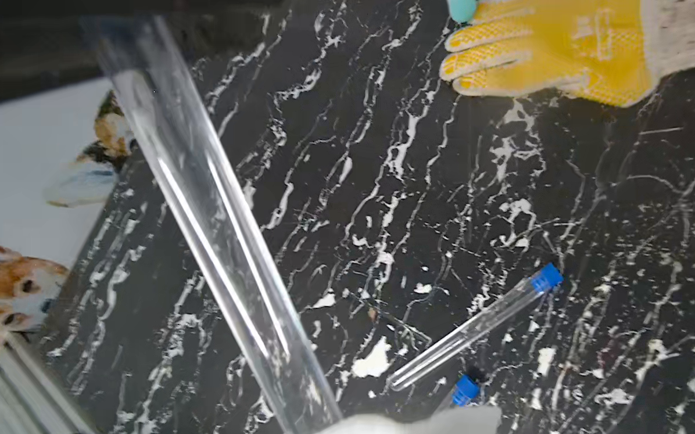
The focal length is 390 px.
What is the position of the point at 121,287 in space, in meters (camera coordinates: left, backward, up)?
(0.268, -0.526, -0.084)

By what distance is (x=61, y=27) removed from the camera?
0.255ft

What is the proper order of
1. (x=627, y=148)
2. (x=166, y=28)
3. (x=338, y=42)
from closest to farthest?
(x=166, y=28) < (x=627, y=148) < (x=338, y=42)

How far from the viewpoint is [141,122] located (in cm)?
9.2

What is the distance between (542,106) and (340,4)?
10.98 inches

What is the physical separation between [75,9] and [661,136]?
0.352 m

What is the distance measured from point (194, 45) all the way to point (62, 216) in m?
0.627

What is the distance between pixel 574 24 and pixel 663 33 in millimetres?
70

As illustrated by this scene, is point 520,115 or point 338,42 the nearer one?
point 520,115

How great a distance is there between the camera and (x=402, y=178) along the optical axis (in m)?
0.379

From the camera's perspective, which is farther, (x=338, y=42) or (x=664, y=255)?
(x=338, y=42)

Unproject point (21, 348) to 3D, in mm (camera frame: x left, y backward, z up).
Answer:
(418, -582, -166)

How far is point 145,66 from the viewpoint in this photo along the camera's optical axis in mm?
88

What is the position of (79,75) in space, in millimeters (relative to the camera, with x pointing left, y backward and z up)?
(49, -87, 24)

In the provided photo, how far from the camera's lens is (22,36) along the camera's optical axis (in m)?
0.077

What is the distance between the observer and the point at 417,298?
1.093 ft

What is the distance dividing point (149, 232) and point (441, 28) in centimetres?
41.2

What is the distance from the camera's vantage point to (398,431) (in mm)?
89

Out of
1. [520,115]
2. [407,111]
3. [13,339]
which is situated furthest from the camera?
[13,339]

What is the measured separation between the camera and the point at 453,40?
38.7 cm

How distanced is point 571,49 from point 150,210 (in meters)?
0.504

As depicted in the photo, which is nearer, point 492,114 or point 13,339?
point 492,114

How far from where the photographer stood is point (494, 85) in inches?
13.89
